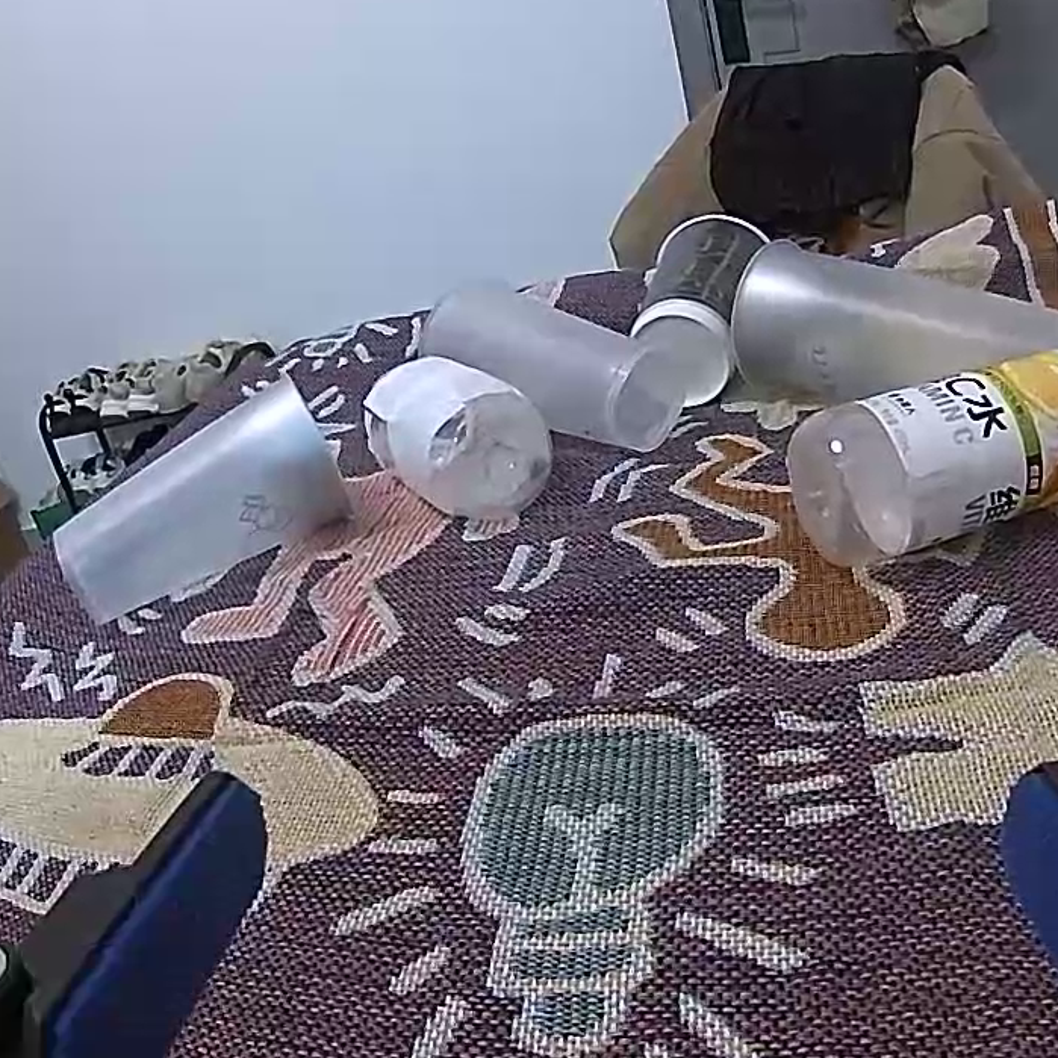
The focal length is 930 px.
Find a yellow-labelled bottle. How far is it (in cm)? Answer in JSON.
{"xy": [963, 451], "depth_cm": 33.5}
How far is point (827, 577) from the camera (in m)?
0.36
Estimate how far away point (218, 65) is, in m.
1.77
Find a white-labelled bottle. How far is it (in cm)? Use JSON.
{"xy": [463, 436], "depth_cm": 43.7}
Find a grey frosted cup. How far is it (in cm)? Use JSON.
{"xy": [887, 323], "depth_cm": 46.4}
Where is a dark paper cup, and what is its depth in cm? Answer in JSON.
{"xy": [698, 292], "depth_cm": 53.9}
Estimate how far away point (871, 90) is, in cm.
103.3
